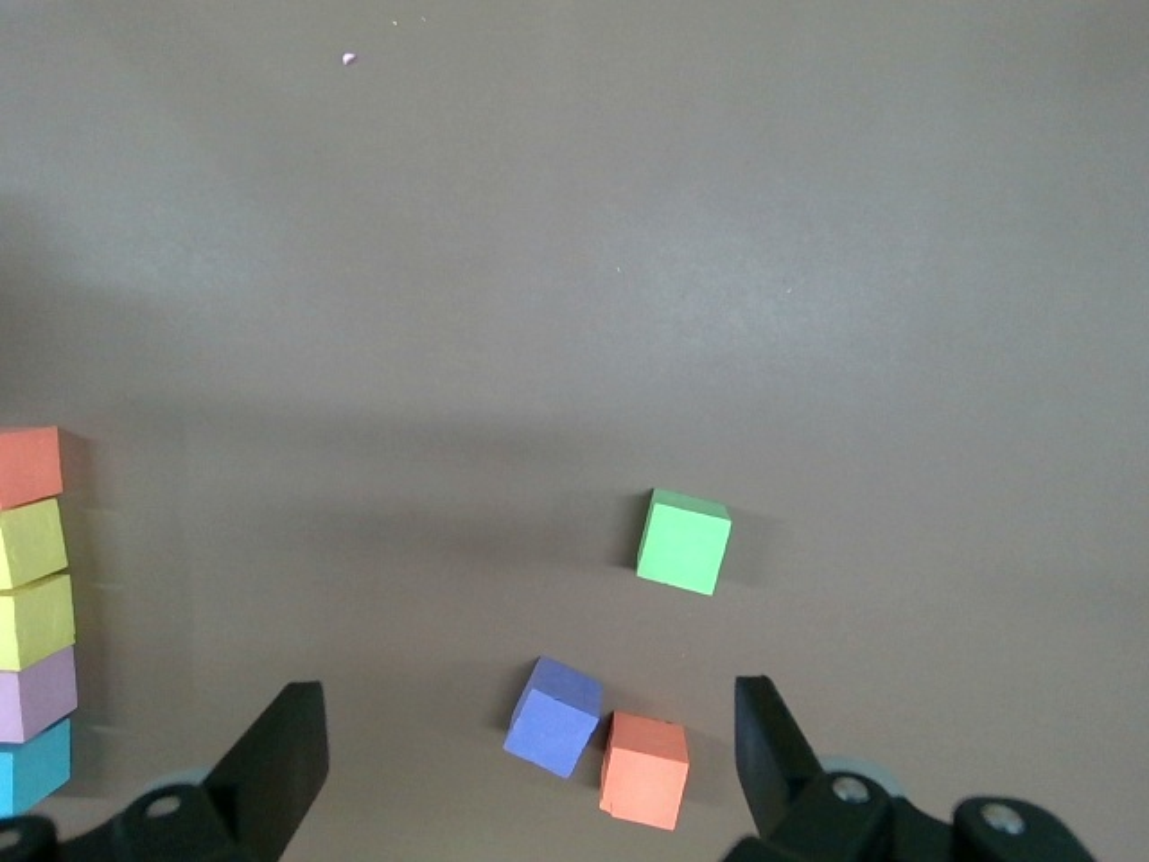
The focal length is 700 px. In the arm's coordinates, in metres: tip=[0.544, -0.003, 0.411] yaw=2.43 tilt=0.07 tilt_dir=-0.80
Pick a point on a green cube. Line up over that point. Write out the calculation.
Green cube: at (683, 541)
Going straight down, the gripper lands at: (596, 451)
Error right in the picture ≈ 0.066 m
Error up in the picture ≈ -0.062 m
Picture right, in the arm's axes = (cos(yaw), sin(yaw)) = (cos(2.43), sin(2.43)) = (-0.757, 0.653)
Picture up, in the arm's axes = (-sin(yaw), cos(yaw)) = (-0.653, -0.757)
Move = error right × picture right + error up × picture up = 0.066 × (-0.757, 0.653) + (-0.062) × (-0.653, -0.757) = (-0.009, 0.090) m
Goal = tip + move = (0.544, -0.003) + (-0.009, 0.090) = (0.535, 0.087) m
Length of the move = √((-0.009)² + 0.090²) = 0.090 m
Already lined up (within 0.02 m)? 0.090 ≥ 0.02, so no
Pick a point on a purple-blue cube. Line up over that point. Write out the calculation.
Purple-blue cube: at (553, 717)
Going straight down, the gripper lands at: (596, 451)
Error right in the picture ≈ -0.034 m
Error up in the picture ≈ -0.204 m
Picture right, in the arm's axes = (cos(yaw), sin(yaw)) = (cos(2.43), sin(2.43)) = (-0.757, 0.653)
Picture up, in the arm's axes = (-sin(yaw), cos(yaw)) = (-0.653, -0.757)
Move = error right × picture right + error up × picture up = -0.034 × (-0.757, 0.653) + (-0.204) × (-0.653, -0.757) = (0.159, 0.132) m
Goal = tip + move = (0.544, -0.003) + (0.159, 0.132) = (0.703, 0.129) m
Length of the move = √(0.159² + 0.132²) = 0.207 m
Already lined up (within 0.02 m)? 0.207 ≥ 0.02, so no
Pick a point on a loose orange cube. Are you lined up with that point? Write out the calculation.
Loose orange cube: at (645, 771)
Going straight down, the gripper lands at: (596, 451)
Error right in the picture ≈ 0.038 m
Error up in the picture ≈ -0.250 m
Picture right, in the arm's axes = (cos(yaw), sin(yaw)) = (cos(2.43), sin(2.43)) = (-0.757, 0.653)
Picture up, in the arm's axes = (-sin(yaw), cos(yaw)) = (-0.653, -0.757)
Move = error right × picture right + error up × picture up = 0.038 × (-0.757, 0.653) + (-0.250) × (-0.653, -0.757) = (0.134, 0.214) m
Goal = tip + move = (0.544, -0.003) + (0.134, 0.214) = (0.678, 0.211) m
Length of the move = √(0.134² + 0.214²) = 0.252 m
Lined up (within 0.02 m)? 0.252 ≥ 0.02, so no
